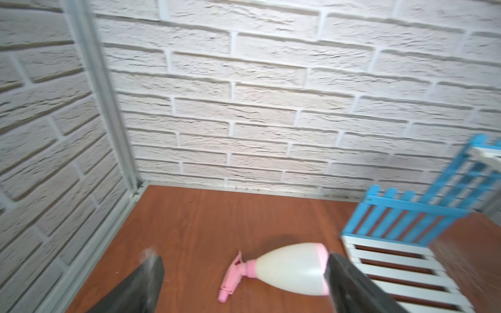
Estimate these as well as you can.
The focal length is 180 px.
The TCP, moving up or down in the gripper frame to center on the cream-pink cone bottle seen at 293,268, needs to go 21.9 cm down.
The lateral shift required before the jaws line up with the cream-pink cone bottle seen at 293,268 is 8.5 cm to the right.
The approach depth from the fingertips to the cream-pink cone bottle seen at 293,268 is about 14.2 cm.
